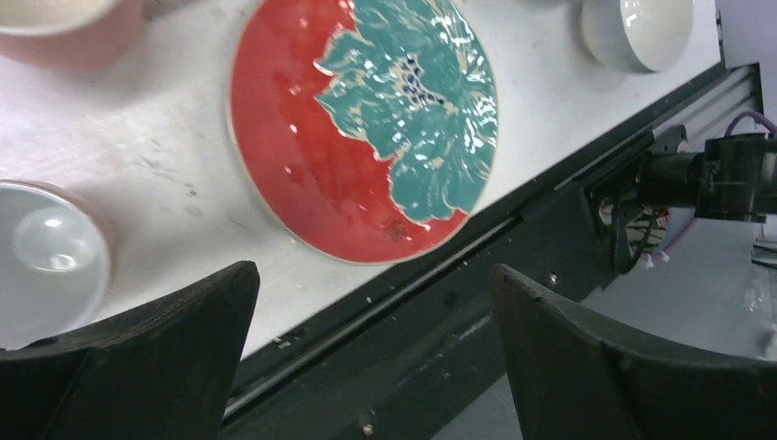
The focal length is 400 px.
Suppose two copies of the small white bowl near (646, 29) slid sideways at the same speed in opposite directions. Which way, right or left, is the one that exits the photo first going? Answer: right
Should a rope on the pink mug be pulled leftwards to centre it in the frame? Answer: no
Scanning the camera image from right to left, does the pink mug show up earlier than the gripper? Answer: no
